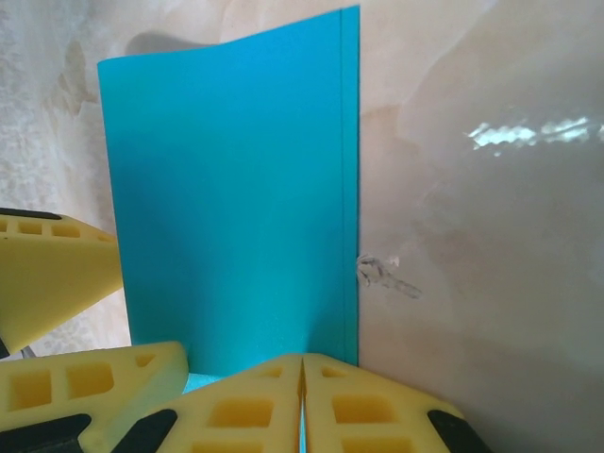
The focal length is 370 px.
(1) From this vantage point, how far off is the spot at pixel [288, 170]?
A: 4.0 centimeters
B: 7.9 centimeters
Solution: B
(2) So is the spot at pixel [303, 377] further from the camera than 5 centimeters, would you say?
A: Yes
B: No
Solution: A
(3) For the log: distance between the spot at pixel [288, 170] and the small grey scuff at [382, 274]?
A: 2.9 centimeters
B: 13.9 centimeters
C: 6.3 centimeters
Solution: A
(4) What is the depth value of the small grey scuff at [382, 274]?
A: 25.9 centimeters
B: 7.1 centimeters
C: 13.6 centimeters
D: 49.5 centimeters
Solution: B
(5) What's the z-distance of the spot at pixel [160, 137] from the camera?
A: 4.8 centimeters
B: 9.9 centimeters
Solution: B
(6) I need the actual distance from the spot at pixel [303, 377] to the spot at pixel [160, 137], not the on-screen one.
A: 14.0 centimeters
B: 27.8 centimeters
C: 7.1 centimeters
Solution: C
(7) Looking at this photo, what's the depth of the spot at pixel [280, 413]?
A: 6.3 centimeters
B: 2.9 centimeters
Solution: A
(8) Depth of the spot at pixel [293, 311] from the viewer?
A: 8.7 centimeters
B: 5.4 centimeters
Solution: A
